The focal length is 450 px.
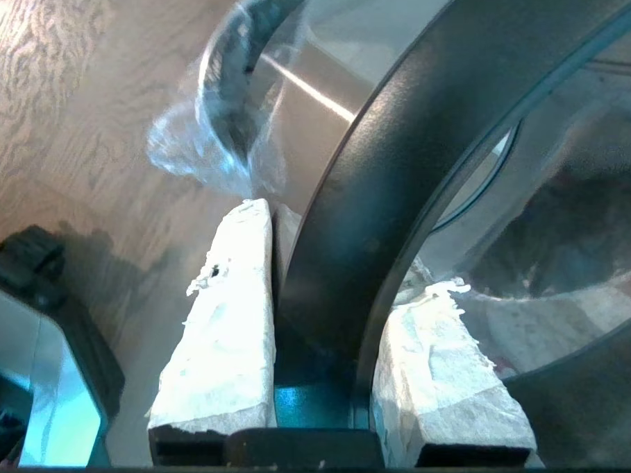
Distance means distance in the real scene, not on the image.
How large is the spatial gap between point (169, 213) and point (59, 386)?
0.33 m

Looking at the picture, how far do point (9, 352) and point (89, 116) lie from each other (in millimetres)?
395

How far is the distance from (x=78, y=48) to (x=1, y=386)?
0.52 m

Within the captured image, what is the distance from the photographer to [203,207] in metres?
0.77

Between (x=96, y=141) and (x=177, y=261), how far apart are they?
0.801 ft

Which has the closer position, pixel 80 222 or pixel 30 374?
pixel 30 374

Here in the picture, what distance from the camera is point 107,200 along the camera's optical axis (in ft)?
2.44

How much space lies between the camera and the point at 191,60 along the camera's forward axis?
0.72m

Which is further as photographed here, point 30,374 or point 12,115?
point 12,115

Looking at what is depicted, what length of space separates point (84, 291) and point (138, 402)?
237 mm

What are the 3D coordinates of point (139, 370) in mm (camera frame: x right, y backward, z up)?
(-331, -815, -253)

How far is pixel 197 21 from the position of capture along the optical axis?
0.72 m

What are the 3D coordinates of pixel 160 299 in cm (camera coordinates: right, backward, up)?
(-28.3, -79.2, -11.4)

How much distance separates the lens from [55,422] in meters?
0.54

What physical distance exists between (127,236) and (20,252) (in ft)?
0.58

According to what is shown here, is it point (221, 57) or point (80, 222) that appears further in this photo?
point (80, 222)

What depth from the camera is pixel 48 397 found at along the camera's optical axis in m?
0.54

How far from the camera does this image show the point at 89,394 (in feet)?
1.79

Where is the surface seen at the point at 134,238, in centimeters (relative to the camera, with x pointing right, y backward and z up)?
(-31.9, -76.3, -0.3)

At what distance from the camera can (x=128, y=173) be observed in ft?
2.44

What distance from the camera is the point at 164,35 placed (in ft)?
2.34
